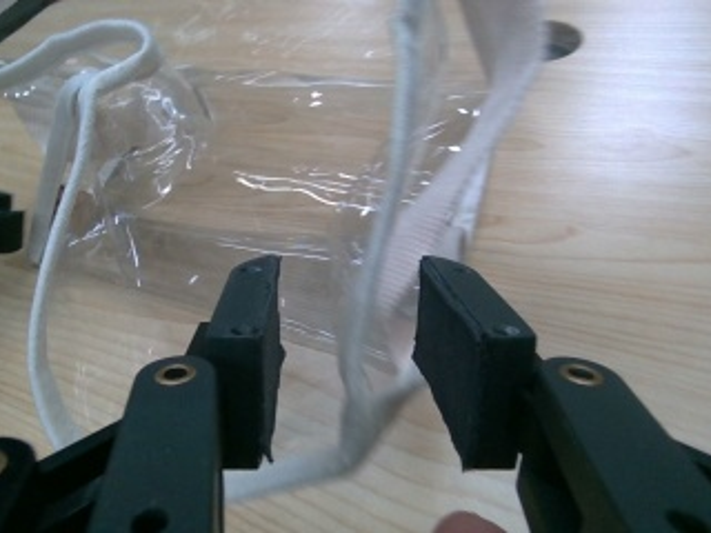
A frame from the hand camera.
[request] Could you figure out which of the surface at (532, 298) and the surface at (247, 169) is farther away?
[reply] The surface at (247, 169).
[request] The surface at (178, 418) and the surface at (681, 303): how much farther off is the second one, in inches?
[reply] 6.1 inches, approximately.
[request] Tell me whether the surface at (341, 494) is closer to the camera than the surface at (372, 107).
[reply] Yes
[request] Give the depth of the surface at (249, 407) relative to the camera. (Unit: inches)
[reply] Estimated at 2.9 inches.
